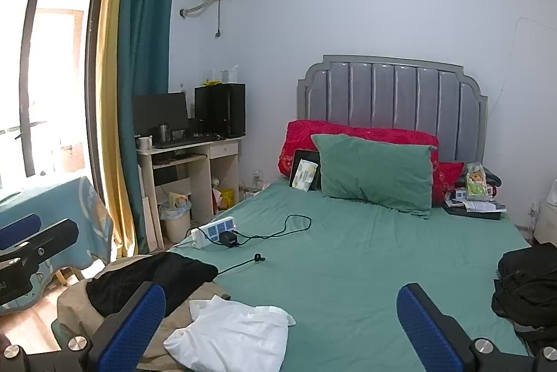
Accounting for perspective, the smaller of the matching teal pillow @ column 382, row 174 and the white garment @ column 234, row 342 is the white garment.
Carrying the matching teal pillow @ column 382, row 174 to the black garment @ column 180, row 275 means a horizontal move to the left in the frame.
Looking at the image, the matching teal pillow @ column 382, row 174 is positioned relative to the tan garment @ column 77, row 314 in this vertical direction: up.
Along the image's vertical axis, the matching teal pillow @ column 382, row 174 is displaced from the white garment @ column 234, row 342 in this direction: up.
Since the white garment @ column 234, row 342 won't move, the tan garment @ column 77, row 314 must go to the right in the image to meet it.
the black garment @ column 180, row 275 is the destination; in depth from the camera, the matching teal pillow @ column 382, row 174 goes closer
